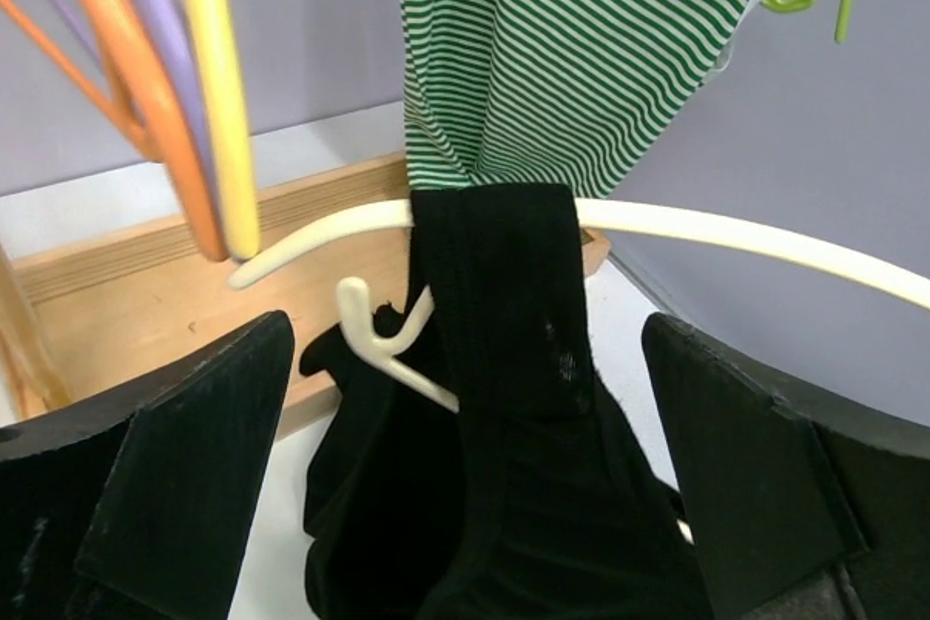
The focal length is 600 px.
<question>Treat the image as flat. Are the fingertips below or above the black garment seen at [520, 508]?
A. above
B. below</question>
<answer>A. above</answer>
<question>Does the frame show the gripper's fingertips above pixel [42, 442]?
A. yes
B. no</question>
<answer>A. yes</answer>
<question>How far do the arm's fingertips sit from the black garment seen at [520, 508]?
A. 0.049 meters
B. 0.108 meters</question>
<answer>B. 0.108 meters</answer>
